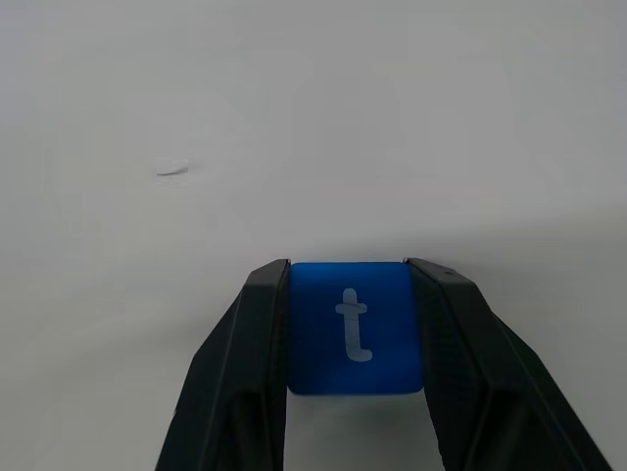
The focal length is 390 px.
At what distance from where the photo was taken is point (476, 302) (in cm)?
7.0

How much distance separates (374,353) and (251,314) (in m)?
0.033

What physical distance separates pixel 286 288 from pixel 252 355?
2.5cm

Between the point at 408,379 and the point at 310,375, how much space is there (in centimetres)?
2.2

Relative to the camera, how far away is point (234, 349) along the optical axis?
0.205 feet

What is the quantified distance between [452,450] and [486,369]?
19 millimetres

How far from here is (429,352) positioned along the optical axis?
78 mm

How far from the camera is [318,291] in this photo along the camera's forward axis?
0.297ft

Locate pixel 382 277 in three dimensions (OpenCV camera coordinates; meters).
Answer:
(0.017, 0.010, 0.091)

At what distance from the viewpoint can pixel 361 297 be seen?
90 mm

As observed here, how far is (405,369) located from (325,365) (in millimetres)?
17

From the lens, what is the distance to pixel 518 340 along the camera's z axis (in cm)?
6.4

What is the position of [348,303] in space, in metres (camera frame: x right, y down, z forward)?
(0.009, 0.016, 0.089)

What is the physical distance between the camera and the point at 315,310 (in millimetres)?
89

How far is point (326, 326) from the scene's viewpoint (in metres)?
0.088

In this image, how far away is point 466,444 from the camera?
0.063 meters

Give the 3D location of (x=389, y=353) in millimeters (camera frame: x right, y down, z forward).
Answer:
(18, 26, 86)
